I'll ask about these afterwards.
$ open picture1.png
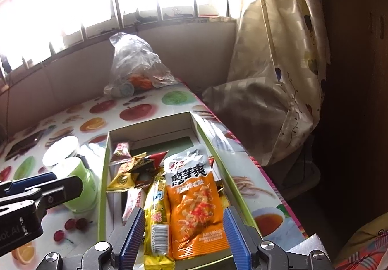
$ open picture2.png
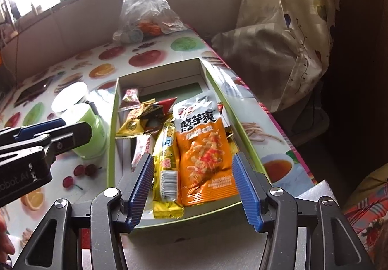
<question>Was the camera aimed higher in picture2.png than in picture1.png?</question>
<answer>No.</answer>
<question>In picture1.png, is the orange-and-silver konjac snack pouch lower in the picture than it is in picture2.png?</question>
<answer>Yes.</answer>
